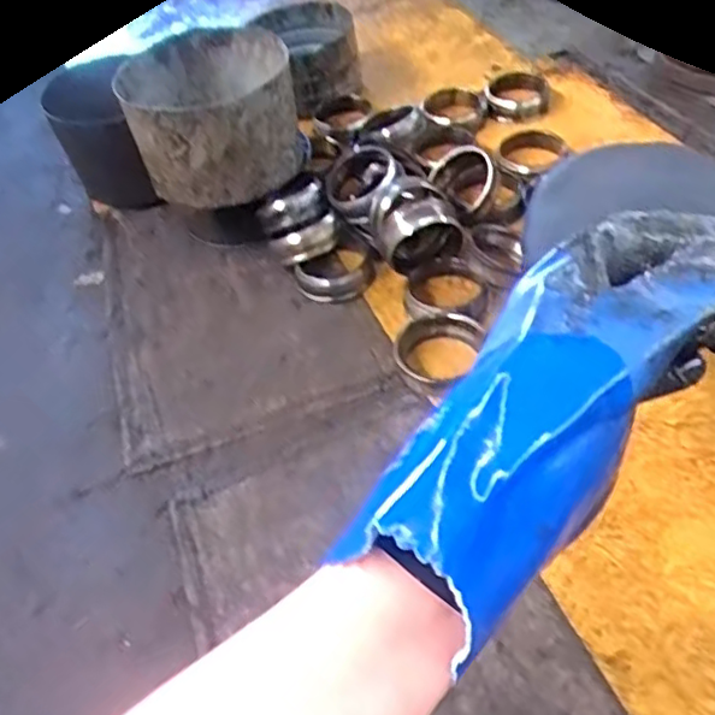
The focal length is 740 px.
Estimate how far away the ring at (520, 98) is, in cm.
149.3
